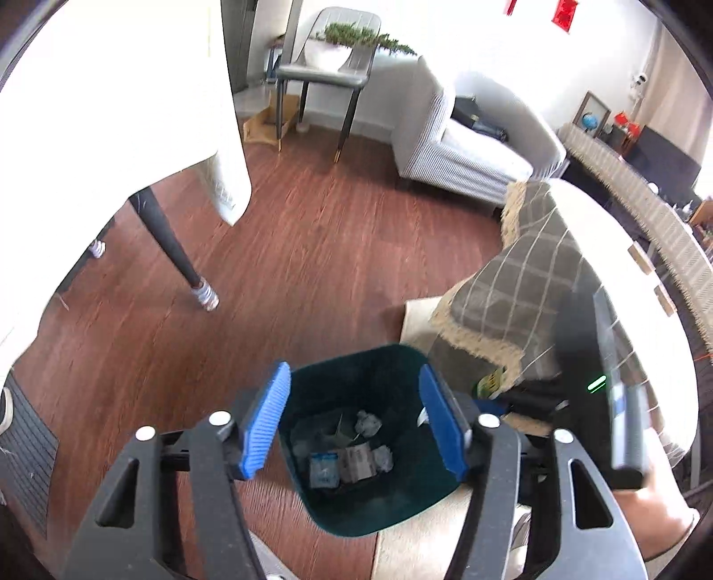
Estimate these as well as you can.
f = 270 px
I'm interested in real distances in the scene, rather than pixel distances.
- Please estimate how far the spot at (379, 118) lies from the spot at (461, 472). Roughly is fine.
- 173cm
- What's the depth of the spot at (399, 123) in this frame? Roughly is fine.
- 107cm
- I'd like to know the distance between the spot at (155, 179) and the spot at (399, 123). Roughly is fine.
- 115cm
- Which has the lower depth value, the spot at (325, 74) or the spot at (504, 322)?
- the spot at (504, 322)
- I'd like to know the distance between the spot at (454, 169) and the spot at (325, 74). Roughly is fine.
- 69cm
- Tell me the distance from the camera to the spot at (454, 169). Roughly is fine.
- 99cm
